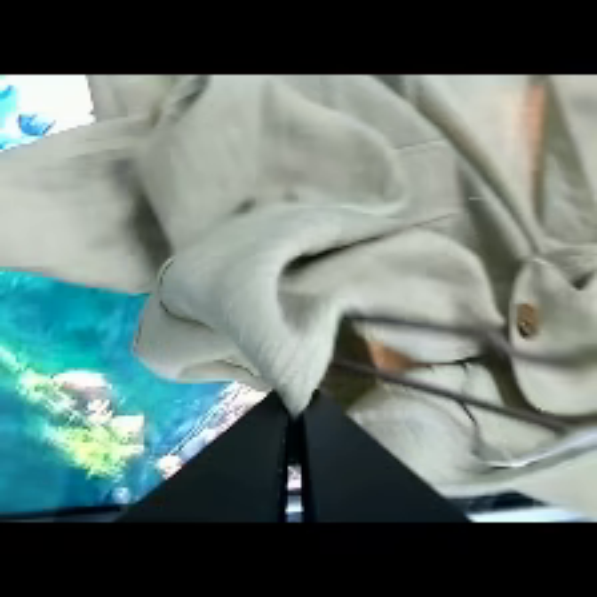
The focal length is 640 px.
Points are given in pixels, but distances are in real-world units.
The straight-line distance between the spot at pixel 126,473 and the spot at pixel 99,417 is 0.039 m.
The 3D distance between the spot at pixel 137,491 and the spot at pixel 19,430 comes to 0.079 m.
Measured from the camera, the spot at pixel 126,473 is 0.393 m away.
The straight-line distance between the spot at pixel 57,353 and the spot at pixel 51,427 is 0.045 m.
